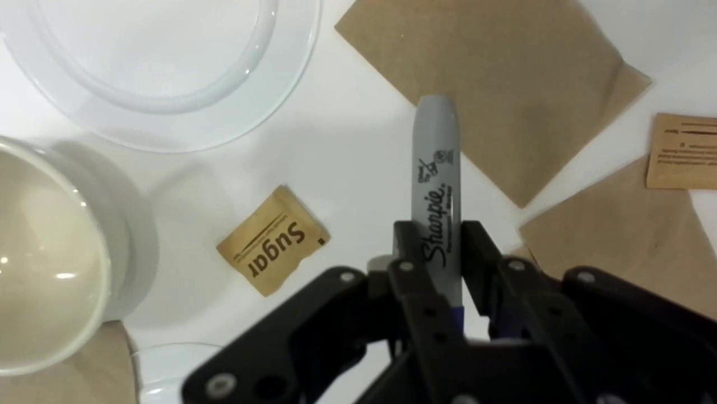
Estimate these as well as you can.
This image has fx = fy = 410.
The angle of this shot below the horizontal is 77°.
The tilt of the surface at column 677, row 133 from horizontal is 2°.
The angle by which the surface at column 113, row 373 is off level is 2°.
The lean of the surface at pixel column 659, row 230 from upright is 89°.
